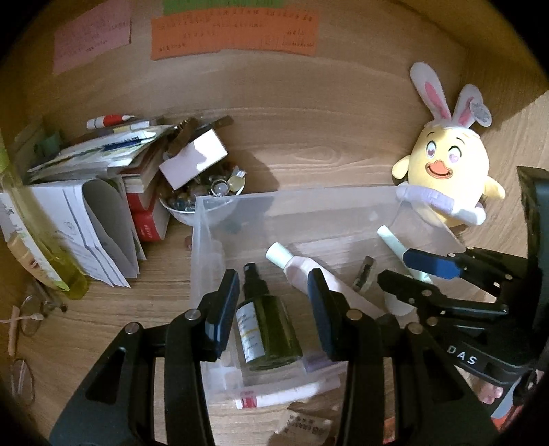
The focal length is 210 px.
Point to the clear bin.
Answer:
(294, 195)

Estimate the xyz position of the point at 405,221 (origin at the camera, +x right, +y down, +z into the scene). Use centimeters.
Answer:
(17.7, -0.1, 24.9)

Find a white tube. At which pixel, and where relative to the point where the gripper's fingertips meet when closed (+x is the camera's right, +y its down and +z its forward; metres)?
(284, 394), offset (0.007, 0.094, -0.011)

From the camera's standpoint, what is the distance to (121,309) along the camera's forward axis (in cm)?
16.6

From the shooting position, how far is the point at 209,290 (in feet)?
0.47

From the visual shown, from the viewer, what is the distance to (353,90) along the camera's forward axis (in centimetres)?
24.8

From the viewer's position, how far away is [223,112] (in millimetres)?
242

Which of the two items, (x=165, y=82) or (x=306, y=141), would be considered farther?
(x=306, y=141)

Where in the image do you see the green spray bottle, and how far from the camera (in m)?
(266, 331), 0.132 m

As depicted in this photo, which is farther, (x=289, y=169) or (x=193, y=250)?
(x=289, y=169)

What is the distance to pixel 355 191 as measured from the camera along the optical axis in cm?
21.8

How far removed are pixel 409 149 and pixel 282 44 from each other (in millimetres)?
295

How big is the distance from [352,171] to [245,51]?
25.7 cm

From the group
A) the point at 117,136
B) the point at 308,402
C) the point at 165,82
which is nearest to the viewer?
the point at 308,402

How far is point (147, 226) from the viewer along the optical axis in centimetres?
20.6

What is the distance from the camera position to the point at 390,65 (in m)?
0.22

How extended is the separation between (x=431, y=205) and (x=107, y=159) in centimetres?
38.1

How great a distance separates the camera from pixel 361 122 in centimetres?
28.4

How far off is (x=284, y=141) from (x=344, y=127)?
97 millimetres

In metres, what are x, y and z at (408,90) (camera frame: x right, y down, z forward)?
(0.222, -0.219, 0.249)
